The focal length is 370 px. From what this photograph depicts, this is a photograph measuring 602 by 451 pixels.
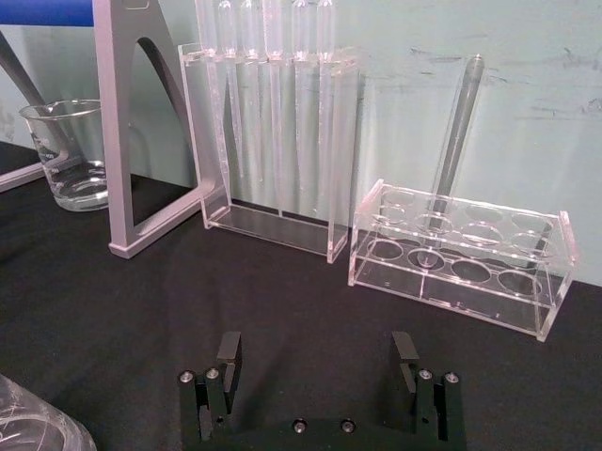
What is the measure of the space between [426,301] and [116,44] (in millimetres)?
336

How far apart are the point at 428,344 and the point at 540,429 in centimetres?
8.0

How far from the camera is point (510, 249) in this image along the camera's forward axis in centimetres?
32.1

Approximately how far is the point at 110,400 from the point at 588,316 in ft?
1.183

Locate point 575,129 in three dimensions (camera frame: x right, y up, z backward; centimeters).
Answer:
(21.2, 7.4, -28.2)

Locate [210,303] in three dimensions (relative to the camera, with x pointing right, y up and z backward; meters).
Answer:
(-0.074, -0.065, -0.311)

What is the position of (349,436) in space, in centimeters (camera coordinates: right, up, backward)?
(1.5, -6.2, -10.8)

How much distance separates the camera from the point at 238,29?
1.030ft

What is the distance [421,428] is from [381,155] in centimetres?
28.3

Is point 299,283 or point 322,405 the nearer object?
point 322,405

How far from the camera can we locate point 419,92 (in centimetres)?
32.1

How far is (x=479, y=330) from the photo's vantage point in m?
0.283

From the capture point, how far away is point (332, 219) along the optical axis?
348 millimetres

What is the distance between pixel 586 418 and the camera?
0.223 m

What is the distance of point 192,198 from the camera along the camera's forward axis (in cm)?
44.7

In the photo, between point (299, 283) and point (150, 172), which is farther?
point (150, 172)

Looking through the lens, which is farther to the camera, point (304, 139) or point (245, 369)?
point (304, 139)

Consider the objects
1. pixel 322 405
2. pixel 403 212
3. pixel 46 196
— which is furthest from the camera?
pixel 46 196

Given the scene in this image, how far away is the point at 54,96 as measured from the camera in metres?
0.559

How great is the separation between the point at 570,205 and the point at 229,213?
13.21 inches

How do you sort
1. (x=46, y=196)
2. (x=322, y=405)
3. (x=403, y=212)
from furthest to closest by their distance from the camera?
(x=46, y=196) > (x=403, y=212) > (x=322, y=405)

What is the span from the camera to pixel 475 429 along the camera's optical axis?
8.54 inches

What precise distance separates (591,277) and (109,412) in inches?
15.68
